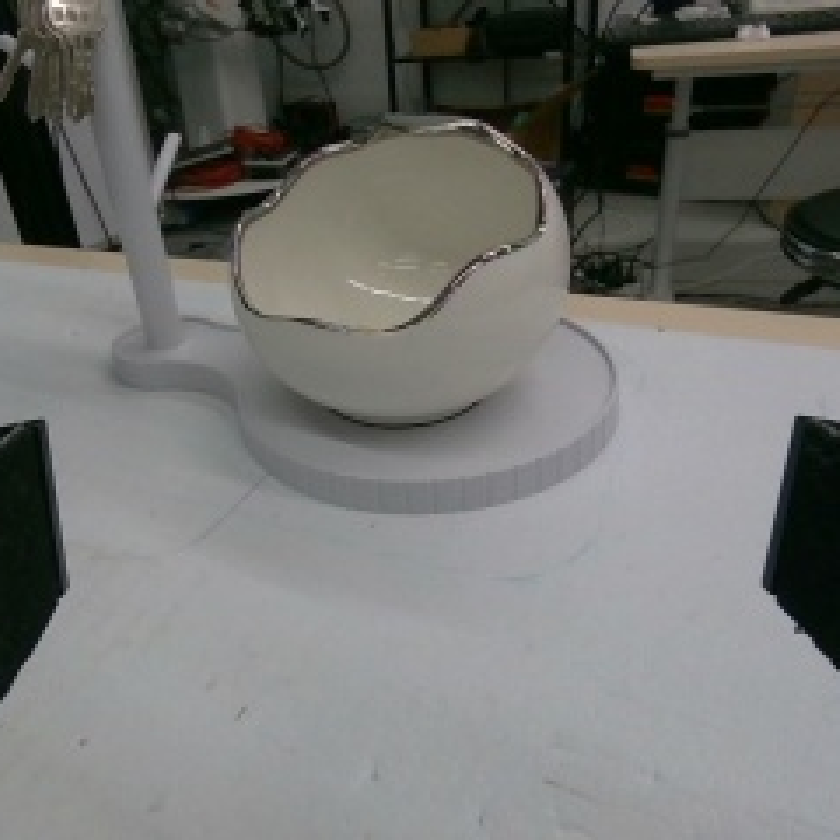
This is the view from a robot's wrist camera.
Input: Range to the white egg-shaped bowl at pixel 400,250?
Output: About 32.8 cm.
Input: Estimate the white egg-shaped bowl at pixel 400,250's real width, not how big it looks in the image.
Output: 12.3 cm or so.
